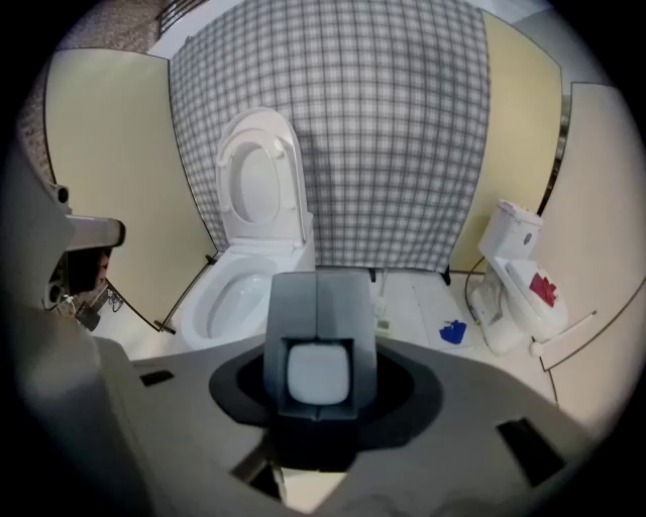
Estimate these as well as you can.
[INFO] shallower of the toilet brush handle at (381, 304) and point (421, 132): point (421, 132)
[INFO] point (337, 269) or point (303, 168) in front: point (303, 168)
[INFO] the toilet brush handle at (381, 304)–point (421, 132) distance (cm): 87
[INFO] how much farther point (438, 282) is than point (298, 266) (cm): 38
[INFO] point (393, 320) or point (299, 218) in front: point (299, 218)
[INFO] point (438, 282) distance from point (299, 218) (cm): 104
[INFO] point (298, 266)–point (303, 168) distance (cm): 49
